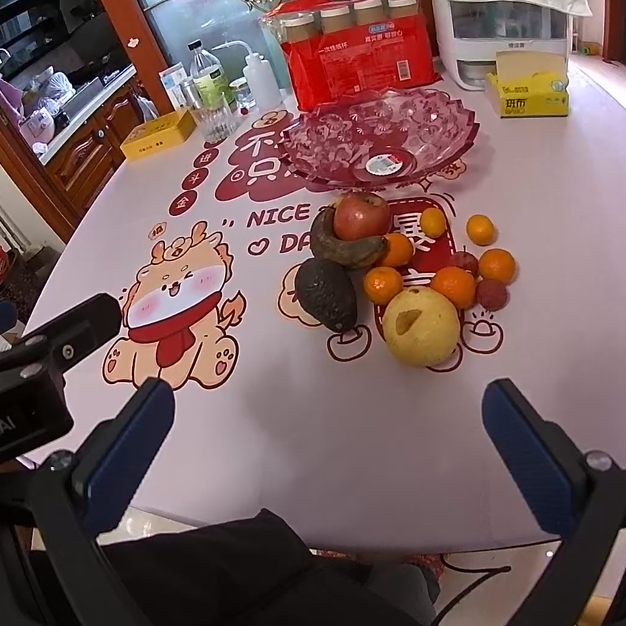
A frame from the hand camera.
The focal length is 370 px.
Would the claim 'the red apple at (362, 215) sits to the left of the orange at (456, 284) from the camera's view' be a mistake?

no

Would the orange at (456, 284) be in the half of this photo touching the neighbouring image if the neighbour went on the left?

no

